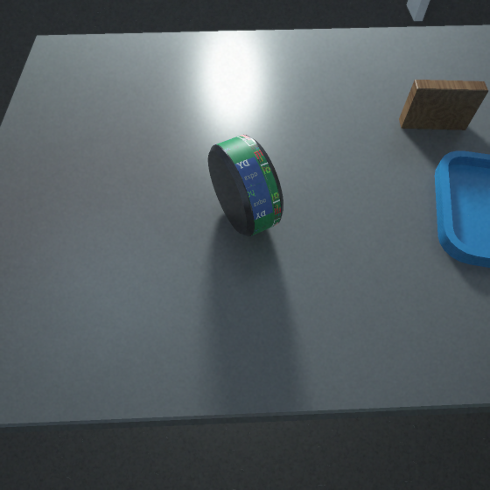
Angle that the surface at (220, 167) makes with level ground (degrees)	90
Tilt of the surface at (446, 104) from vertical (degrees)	0
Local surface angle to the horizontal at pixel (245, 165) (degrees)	16
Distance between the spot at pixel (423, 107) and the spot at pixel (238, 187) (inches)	9.8
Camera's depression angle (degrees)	58
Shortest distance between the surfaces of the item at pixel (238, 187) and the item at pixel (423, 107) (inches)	7.7
